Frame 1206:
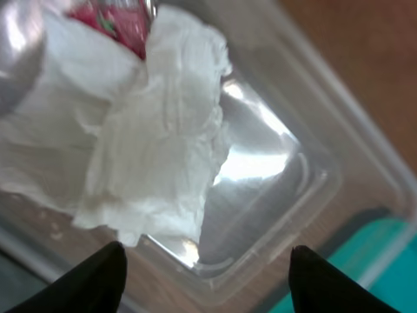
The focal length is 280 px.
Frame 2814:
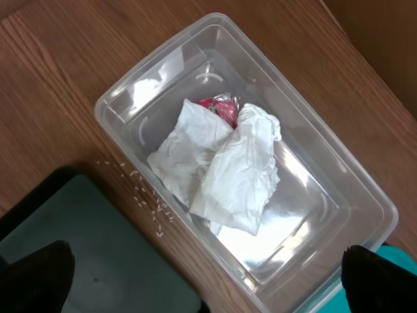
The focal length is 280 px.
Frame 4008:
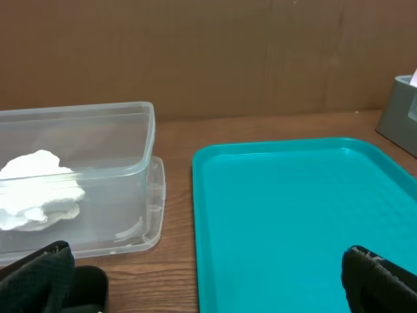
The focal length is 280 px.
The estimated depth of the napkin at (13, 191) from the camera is 260 mm.
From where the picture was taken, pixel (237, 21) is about 522 mm away.
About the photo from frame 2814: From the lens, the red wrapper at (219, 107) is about 386 mm away.
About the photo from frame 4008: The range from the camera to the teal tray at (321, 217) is 345 mm.
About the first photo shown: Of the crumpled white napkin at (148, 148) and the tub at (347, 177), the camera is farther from the tub.
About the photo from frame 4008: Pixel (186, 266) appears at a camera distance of 290 mm.
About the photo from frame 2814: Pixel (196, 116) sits 384 mm from the camera.
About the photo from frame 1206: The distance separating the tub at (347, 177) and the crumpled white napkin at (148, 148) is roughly 204 mm.
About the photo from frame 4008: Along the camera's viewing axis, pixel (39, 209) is 291 mm out.
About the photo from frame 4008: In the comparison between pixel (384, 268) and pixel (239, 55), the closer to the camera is pixel (384, 268).
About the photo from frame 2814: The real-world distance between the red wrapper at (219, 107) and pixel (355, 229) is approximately 265 mm.
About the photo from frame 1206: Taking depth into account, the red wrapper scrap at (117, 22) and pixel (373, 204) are 296 mm apart.
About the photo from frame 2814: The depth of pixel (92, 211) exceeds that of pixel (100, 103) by 86 mm.
